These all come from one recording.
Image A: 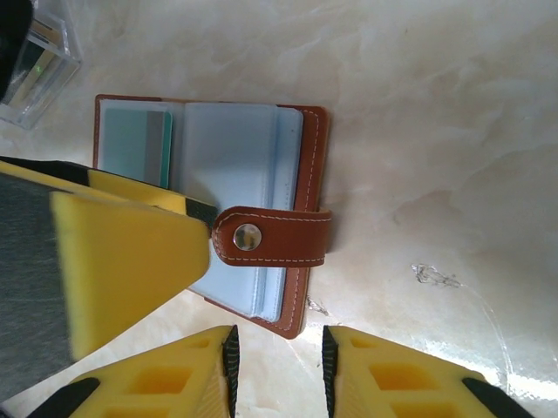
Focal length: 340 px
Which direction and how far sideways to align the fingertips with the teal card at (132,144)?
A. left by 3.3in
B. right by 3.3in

A. left by 3.3in

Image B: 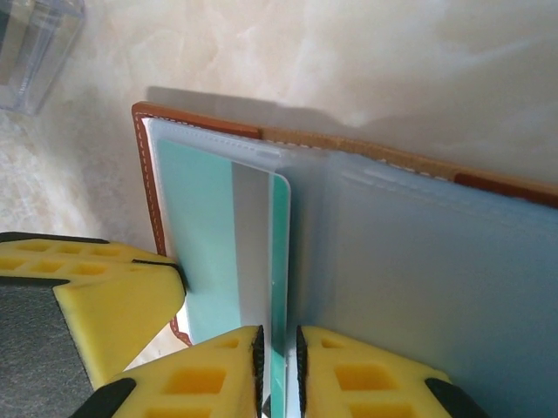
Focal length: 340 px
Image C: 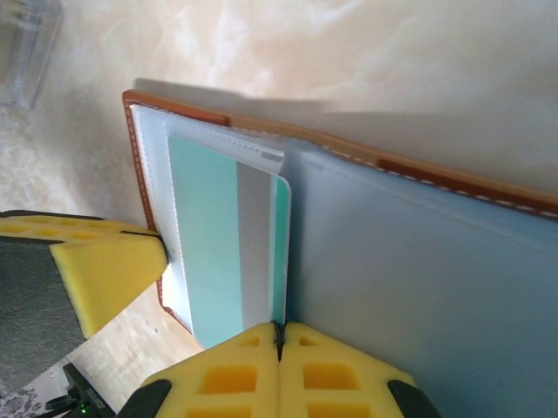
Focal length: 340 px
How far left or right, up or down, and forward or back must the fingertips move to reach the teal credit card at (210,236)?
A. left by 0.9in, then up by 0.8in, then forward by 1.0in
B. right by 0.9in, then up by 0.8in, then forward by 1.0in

A. left by 0.9in, then up by 0.8in, then forward by 1.0in

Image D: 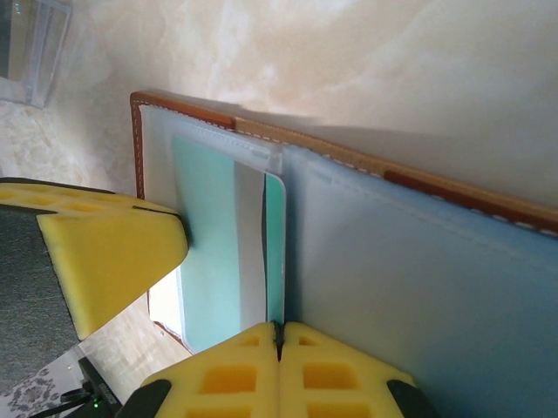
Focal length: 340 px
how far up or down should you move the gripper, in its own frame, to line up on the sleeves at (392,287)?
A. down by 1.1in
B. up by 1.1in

B. up by 1.1in

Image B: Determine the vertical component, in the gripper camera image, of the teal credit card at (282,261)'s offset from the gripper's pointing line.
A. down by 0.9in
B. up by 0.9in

B. up by 0.9in

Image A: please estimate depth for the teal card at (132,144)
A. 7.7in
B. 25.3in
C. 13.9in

A. 7.7in

